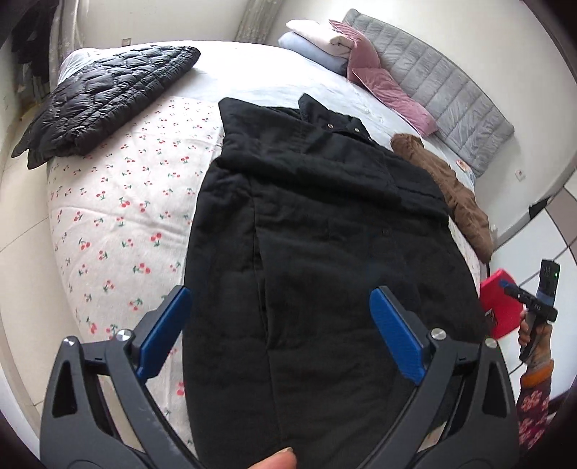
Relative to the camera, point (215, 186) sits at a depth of 24.9 cm.
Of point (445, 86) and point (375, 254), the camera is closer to point (375, 254).
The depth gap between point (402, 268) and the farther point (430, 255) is 5.5 cm.
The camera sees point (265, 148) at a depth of 30.8 cm.
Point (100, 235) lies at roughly 17.7 cm from the camera.
